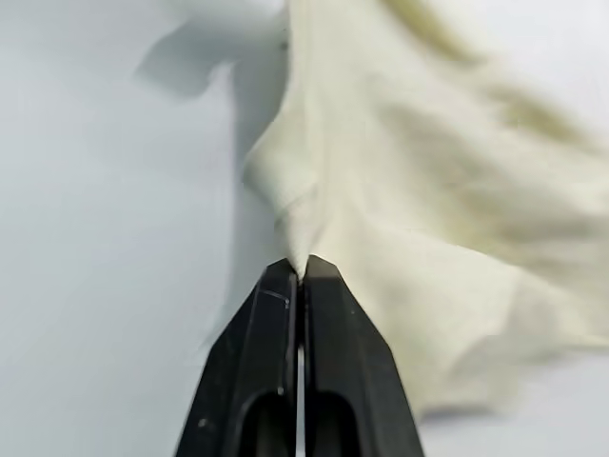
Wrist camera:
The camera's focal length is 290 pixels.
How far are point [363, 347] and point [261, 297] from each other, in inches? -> About 1.0 inches.
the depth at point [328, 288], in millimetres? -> I'd say 73 millimetres.
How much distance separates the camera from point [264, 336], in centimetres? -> The depth is 6.2 centimetres.
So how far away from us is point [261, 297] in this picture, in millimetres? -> About 70 millimetres from the camera.
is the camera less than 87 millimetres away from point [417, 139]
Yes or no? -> No.
